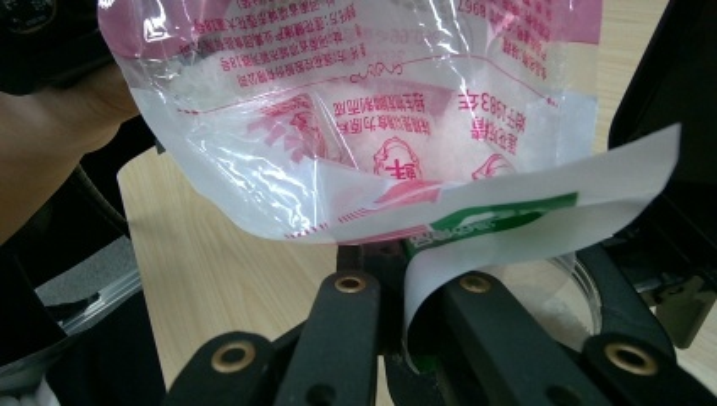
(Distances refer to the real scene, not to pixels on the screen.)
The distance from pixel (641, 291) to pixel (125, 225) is 42.0 cm.
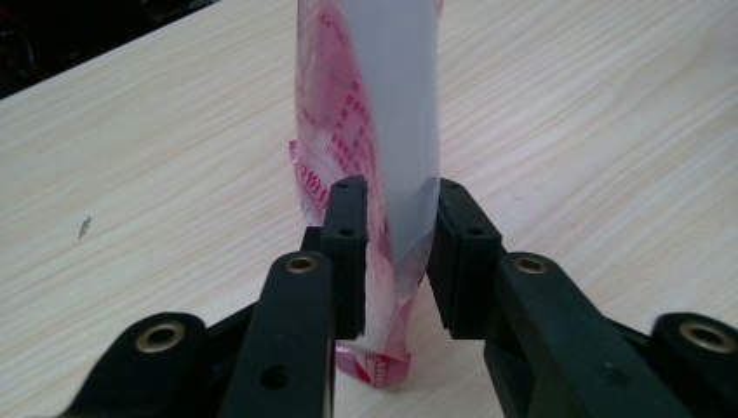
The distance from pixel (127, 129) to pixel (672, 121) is 35.6 cm.
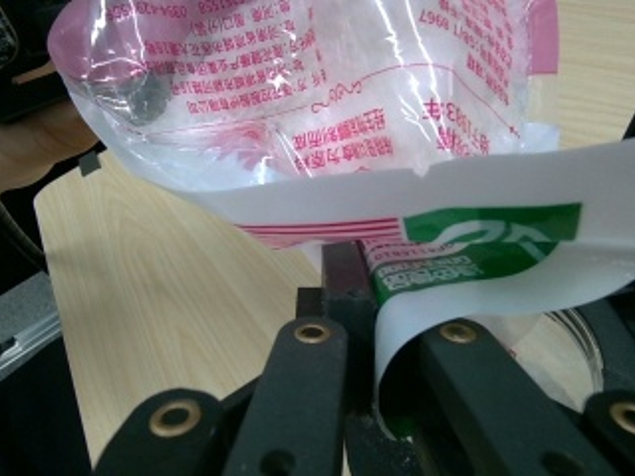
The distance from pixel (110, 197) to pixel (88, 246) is 6.5 cm.
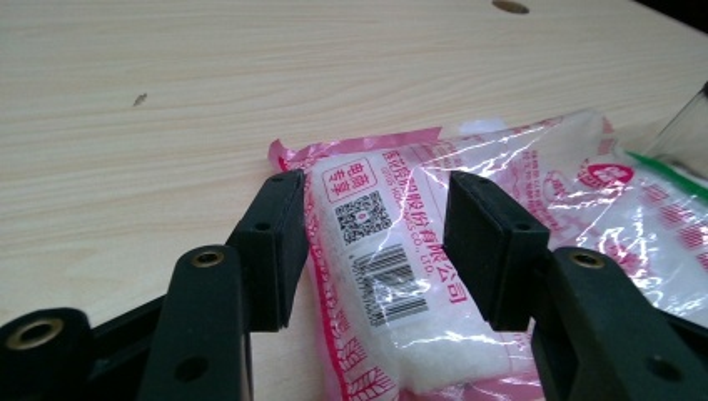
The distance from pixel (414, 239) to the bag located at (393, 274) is 1.8 cm.
